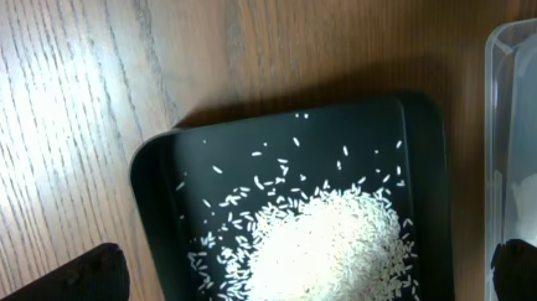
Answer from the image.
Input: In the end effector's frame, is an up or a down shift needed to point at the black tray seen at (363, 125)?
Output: Down
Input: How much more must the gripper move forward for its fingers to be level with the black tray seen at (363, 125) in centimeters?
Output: 17.9 centimeters
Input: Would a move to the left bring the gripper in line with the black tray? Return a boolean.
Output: False
